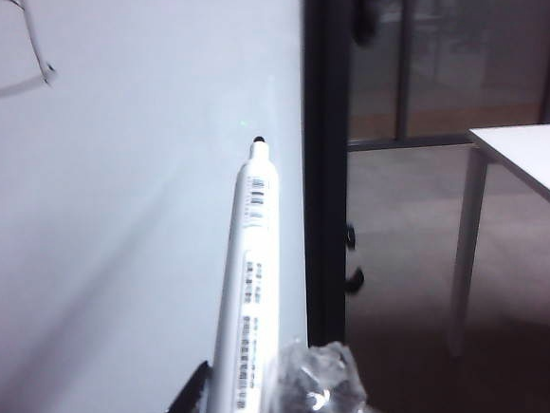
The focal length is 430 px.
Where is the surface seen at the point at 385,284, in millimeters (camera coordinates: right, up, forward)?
(467, -329, 1815)

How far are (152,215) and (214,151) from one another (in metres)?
0.09

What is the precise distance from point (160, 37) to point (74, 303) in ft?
0.89

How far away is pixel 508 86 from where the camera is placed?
2965mm

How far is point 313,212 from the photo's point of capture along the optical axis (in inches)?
15.40

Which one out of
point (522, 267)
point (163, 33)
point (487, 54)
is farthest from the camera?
point (487, 54)

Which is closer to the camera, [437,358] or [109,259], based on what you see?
[109,259]

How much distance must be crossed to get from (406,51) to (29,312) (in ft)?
9.60

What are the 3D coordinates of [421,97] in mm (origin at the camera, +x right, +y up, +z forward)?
(1040, 774, 3032)

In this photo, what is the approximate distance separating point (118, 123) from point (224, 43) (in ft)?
0.35

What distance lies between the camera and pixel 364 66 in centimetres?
292.6

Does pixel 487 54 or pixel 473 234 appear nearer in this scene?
pixel 473 234

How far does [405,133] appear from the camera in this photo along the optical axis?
3149mm

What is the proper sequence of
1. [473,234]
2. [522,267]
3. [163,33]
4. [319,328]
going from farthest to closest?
[522,267], [473,234], [319,328], [163,33]

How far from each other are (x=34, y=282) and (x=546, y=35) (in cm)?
331.9

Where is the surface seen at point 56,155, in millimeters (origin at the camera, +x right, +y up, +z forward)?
(-179, 42, 361)

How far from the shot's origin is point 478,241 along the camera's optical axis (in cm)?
204.1

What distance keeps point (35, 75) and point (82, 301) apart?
8.54 inches

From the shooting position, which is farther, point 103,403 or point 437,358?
point 437,358

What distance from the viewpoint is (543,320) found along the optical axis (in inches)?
61.60

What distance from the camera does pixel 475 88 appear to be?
298.6 cm

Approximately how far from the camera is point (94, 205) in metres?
0.39

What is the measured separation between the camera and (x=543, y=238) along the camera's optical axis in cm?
202.2
